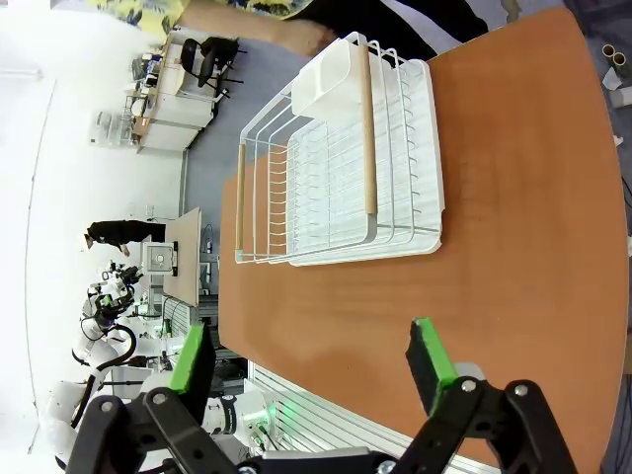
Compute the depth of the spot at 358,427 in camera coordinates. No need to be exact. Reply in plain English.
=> Relative to the camera, the spot at 358,427 sits at a depth of 0.71 m.
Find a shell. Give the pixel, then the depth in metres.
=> I can't answer that: there isn't a shell in the photo.
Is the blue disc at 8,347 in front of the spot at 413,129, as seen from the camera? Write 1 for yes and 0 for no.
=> I don't see the blue disc anywhere in the frame.
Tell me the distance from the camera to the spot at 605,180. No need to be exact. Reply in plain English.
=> The distance between the lens and the spot at 605,180 is 0.29 m.
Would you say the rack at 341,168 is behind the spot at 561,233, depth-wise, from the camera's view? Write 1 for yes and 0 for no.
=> 1
